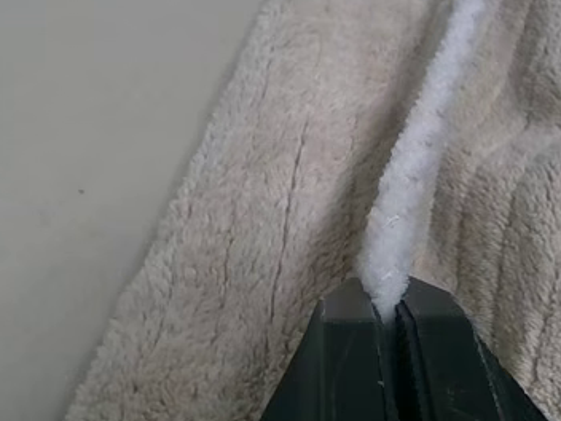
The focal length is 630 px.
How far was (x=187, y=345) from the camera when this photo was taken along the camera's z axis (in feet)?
0.356

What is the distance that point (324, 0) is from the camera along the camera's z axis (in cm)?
17.2

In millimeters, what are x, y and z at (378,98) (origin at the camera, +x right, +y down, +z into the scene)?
(22, -25, 143)

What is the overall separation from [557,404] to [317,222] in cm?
5.3

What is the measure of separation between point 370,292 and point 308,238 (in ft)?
0.122

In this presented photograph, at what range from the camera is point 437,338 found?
72 mm

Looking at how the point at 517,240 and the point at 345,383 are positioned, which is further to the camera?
the point at 517,240

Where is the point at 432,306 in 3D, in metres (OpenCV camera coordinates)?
(0.019, 0.012, 0.077)

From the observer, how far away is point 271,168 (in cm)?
13.2

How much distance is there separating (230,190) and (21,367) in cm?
6.3

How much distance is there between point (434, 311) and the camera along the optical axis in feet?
0.251

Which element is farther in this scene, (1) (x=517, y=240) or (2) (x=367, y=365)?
(1) (x=517, y=240)

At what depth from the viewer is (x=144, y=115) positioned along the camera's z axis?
0.181 metres

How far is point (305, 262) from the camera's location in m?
0.116

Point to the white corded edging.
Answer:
(426, 147)

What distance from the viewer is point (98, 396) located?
108mm

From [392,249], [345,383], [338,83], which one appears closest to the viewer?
[345,383]
